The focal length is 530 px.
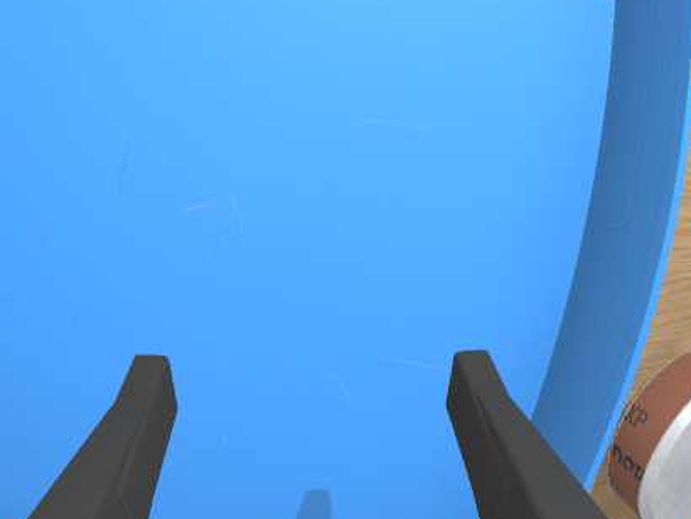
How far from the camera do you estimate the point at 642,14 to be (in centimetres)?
15.4

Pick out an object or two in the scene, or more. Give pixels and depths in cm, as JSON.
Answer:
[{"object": "tray", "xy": [230, 182], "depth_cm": 16.1}, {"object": "can", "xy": [686, 438], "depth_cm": 18.4}]

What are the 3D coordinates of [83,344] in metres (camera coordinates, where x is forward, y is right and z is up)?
(0.164, -0.088, -0.030)

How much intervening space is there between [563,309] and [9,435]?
21.7 centimetres

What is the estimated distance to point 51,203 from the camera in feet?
0.498

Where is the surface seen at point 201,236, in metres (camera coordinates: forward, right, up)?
(0.163, -0.045, 0.007)

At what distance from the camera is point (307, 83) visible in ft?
0.518

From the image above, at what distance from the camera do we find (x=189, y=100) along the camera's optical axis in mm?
153

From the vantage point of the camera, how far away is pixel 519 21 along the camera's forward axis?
6.48 inches

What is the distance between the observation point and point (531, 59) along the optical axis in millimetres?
168

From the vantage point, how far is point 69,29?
0.460 ft

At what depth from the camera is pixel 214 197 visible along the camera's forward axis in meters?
0.161
